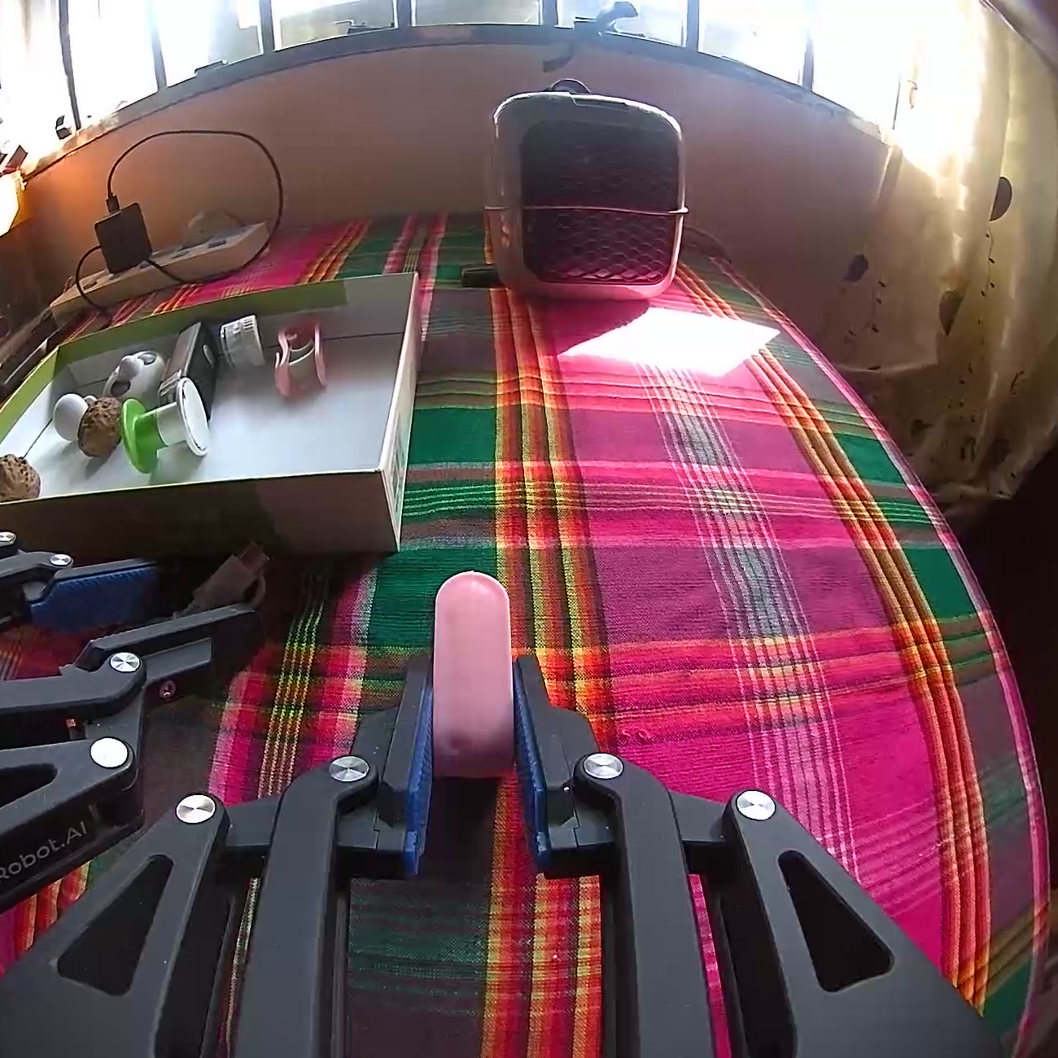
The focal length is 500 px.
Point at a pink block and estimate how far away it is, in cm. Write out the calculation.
Pixel: (473, 615)
Endpoints: (433, 675), (511, 674)
Size in pixels = √((511 - 433)² + (675 - 674)²) = 78 px
True size ≈ 1.7 cm
Distance from the camera = focal length × true size / size in pixels = 500 × 1.7 / 78 = 10.9 cm
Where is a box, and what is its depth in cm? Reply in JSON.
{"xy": [283, 483], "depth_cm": 13.0}
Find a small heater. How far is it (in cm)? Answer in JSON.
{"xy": [586, 211], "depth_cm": 22.3}
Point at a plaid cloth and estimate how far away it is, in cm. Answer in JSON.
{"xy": [731, 574], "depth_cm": 14.8}
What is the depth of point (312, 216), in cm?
43.0
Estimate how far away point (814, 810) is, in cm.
9.8
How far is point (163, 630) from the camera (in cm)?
10.5
